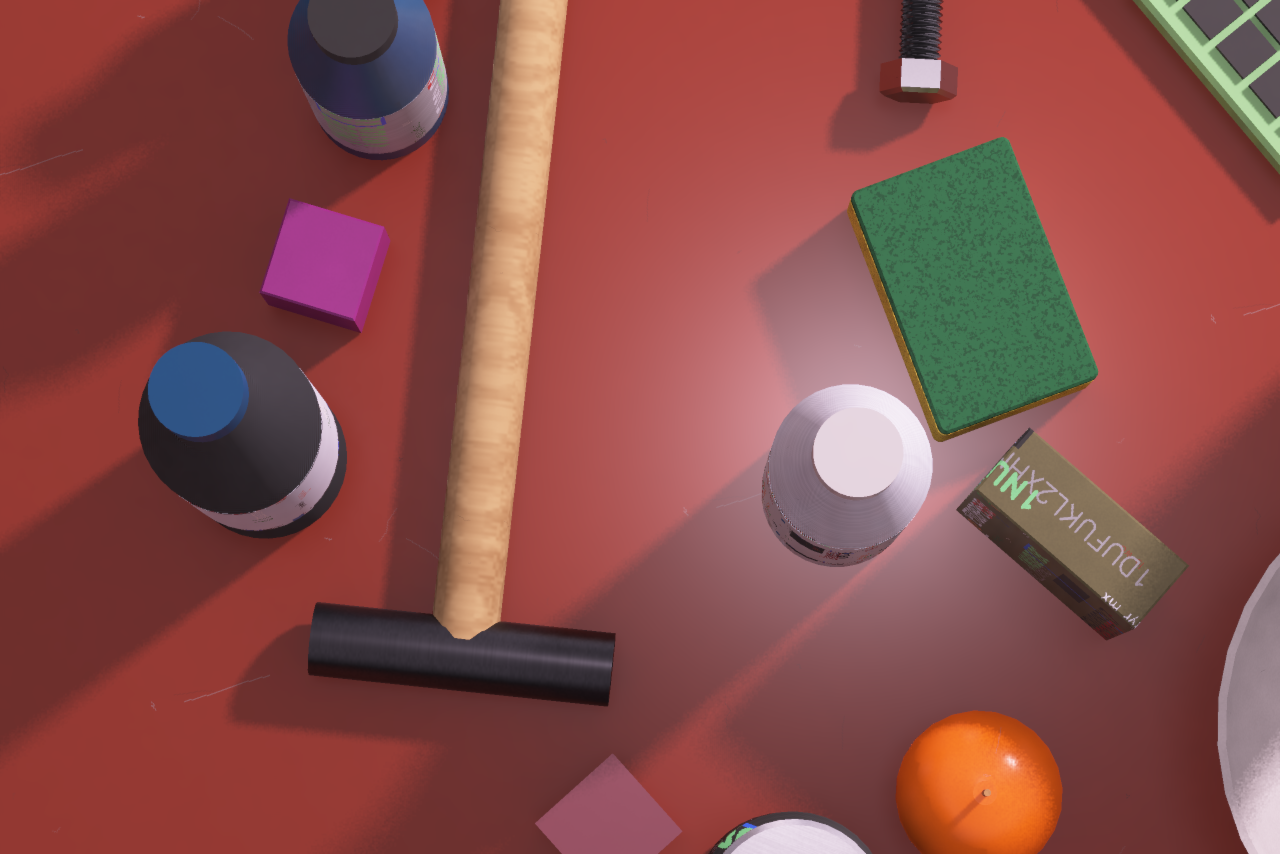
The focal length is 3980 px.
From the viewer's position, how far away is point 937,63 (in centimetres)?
146.6

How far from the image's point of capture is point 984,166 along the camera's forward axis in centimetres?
145.2

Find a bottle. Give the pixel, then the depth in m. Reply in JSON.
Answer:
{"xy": [845, 475], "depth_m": 1.320}

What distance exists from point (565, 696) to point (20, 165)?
0.286m

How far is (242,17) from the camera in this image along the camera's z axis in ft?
4.900

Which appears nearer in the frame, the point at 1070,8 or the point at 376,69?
the point at 376,69

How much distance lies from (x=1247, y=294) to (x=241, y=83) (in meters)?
0.384

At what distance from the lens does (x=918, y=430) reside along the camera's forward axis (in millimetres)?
1364

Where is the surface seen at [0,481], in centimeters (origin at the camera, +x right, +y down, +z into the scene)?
(-23.7, 2.0, 147.6)

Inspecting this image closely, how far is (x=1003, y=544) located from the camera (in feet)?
4.773

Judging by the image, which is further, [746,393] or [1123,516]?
[746,393]

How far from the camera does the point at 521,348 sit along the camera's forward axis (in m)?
1.460

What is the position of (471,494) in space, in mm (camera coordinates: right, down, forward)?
(-61, 25, 1450)

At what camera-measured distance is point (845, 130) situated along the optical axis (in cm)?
148.9

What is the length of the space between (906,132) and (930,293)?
75 millimetres

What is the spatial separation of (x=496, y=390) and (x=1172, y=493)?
0.831 feet

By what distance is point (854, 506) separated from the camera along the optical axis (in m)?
1.342
